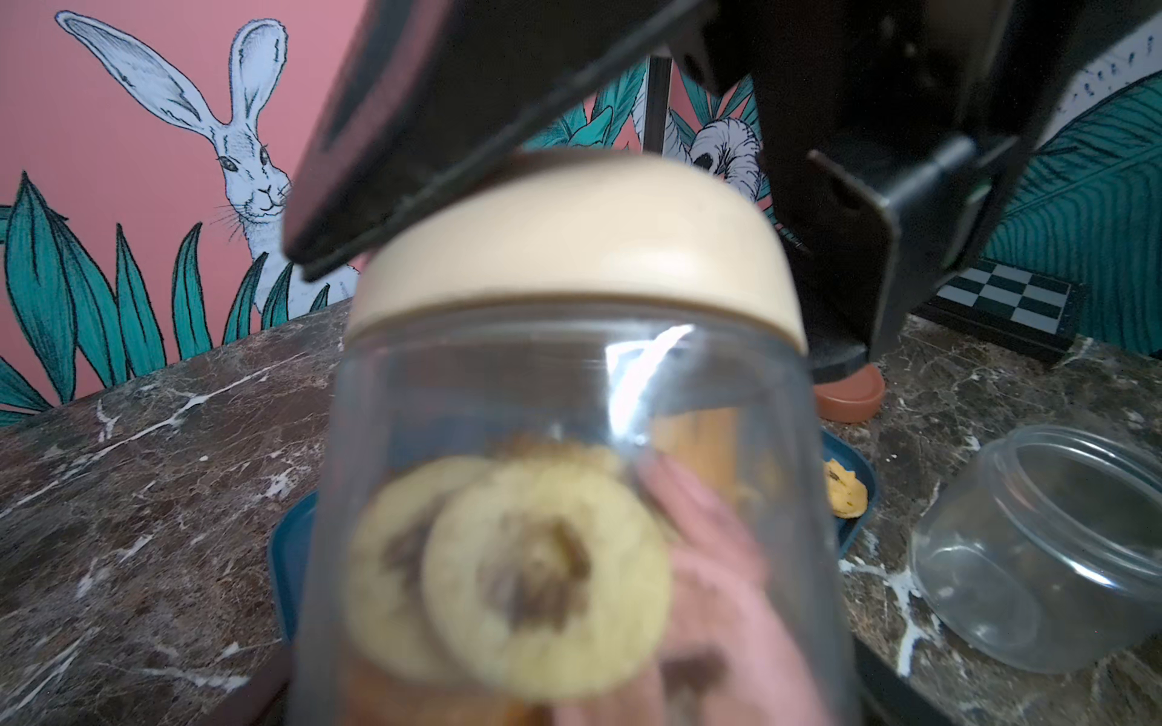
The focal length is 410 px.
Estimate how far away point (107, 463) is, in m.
0.347
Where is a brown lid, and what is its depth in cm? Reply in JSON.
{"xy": [849, 399], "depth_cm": 35.5}
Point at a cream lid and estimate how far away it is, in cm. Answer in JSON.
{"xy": [603, 250], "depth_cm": 4.5}
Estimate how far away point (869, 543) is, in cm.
28.1
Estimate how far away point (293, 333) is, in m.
0.481
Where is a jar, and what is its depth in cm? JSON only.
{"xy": [1035, 555], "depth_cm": 19.7}
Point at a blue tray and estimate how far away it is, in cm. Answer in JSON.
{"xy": [288, 550], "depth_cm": 28.2}
